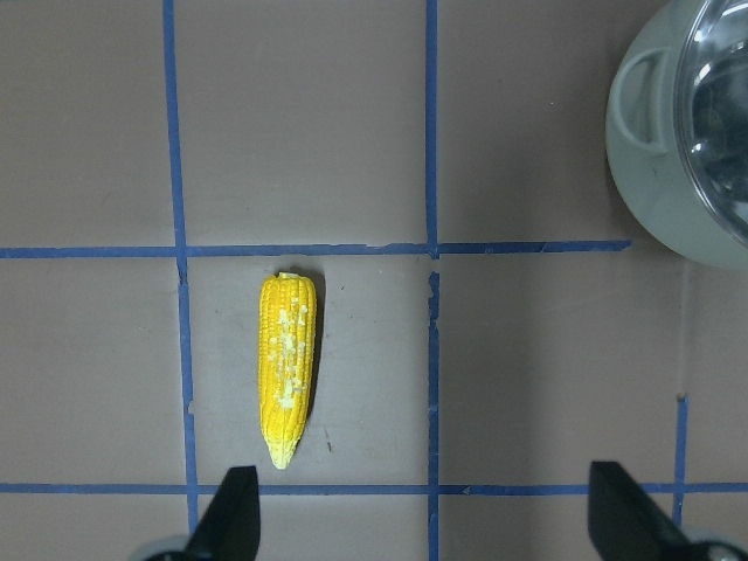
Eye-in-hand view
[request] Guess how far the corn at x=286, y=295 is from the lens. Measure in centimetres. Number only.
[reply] 48.0
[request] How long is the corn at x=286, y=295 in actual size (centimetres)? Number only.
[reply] 18.6
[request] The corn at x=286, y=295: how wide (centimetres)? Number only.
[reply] 4.8
